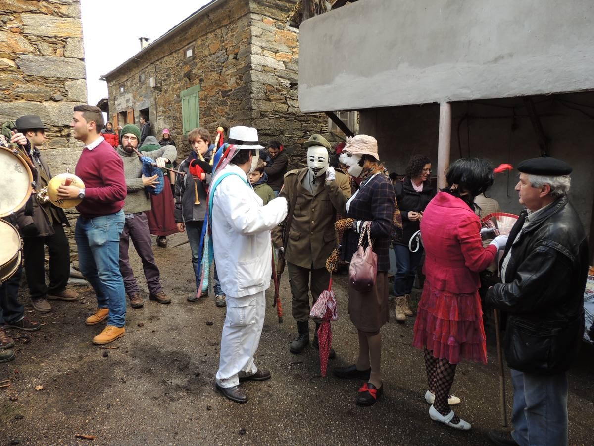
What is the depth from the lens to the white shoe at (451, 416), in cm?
257.8
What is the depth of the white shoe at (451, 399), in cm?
285.2
